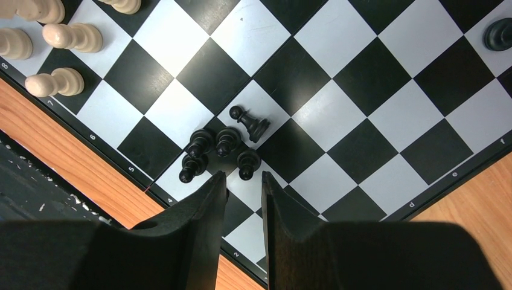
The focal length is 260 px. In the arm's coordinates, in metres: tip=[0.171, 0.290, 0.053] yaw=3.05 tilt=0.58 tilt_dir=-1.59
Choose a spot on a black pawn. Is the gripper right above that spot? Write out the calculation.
Black pawn: pixel (256, 126)
Going straight down, the gripper lands at: (243, 177)
Gap right in the picture: about 0.006 m
Gap up in the picture: about 0.028 m
Picture right, in the arm's axes = (cos(yaw), sin(yaw)) = (cos(3.05), sin(3.05)) = (-0.996, 0.091)
Picture up, in the arm's axes = (-sin(yaw), cos(yaw)) = (-0.091, -0.996)
Move = gap right * picture right + gap up * picture up = 0.006 * (-0.996, 0.091) + 0.028 * (-0.091, -0.996) = (-0.009, -0.027) m
Goal = tip + move = (0.171, 0.290) + (-0.009, -0.027) = (0.162, 0.263) m
Distance to move = sqrt((-0.009)^2 + (-0.027)^2) = 0.028 m
Lined up (within 0.02 m)? 0.028 >= 0.02, so no
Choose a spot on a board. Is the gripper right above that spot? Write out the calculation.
Board: pixel (375, 83)
Going straight down, the gripper lands at: (243, 177)
Gap right in the picture: about 0.074 m
Gap up in the picture: about 0.052 m
Picture right, in the arm's axes = (cos(yaw), sin(yaw)) = (cos(3.05), sin(3.05)) = (-0.996, 0.091)
Picture up, in the arm's axes = (-sin(yaw), cos(yaw)) = (-0.091, -0.996)
Move = gap right * picture right + gap up * picture up = 0.074 * (-0.996, 0.091) + 0.052 * (-0.091, -0.996) = (-0.078, -0.045) m
Goal = tip + move = (0.171, 0.290) + (-0.078, -0.045) = (0.093, 0.245) m
Distance to move = sqrt((-0.078)^2 + (-0.045)^2) = 0.090 m
Lined up (within 0.02 m)? 0.090 >= 0.02, so no
